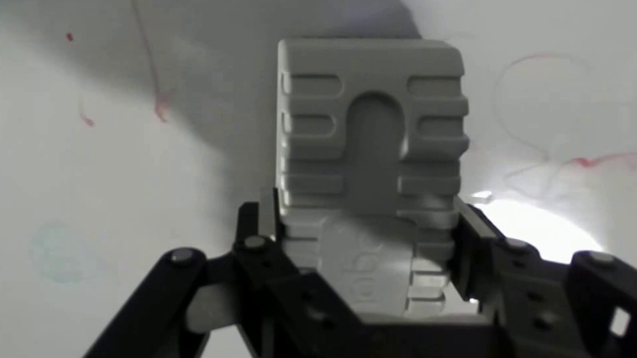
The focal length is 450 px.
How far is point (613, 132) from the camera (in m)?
0.162
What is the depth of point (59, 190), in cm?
19.0
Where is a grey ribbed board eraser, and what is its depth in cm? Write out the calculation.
Location: (373, 103)
Opposite edges: (276, 176), (459, 178)
Size in the image = √((459 - 276)² + (178 - 176)²) = 183 px
True size ≈ 5.6 cm
Depth = focal length × true size / size in the image = 450 × 5.6 / 183 = 13.8 cm
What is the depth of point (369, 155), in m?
0.138
